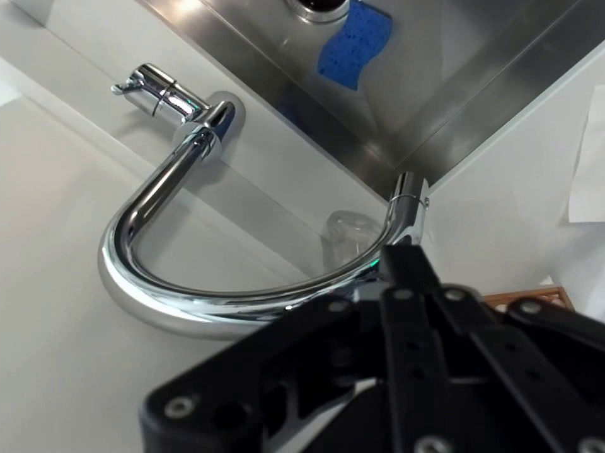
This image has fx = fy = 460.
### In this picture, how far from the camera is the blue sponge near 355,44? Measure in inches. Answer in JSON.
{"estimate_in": 26.3}

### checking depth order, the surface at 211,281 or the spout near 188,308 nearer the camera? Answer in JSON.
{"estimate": "spout near 188,308"}

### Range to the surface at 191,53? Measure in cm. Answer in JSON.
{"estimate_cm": 55.3}

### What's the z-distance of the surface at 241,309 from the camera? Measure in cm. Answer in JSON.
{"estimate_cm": 25.1}

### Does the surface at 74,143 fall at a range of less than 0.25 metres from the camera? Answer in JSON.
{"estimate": false}

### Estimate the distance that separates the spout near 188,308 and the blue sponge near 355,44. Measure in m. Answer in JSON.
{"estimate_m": 0.533}

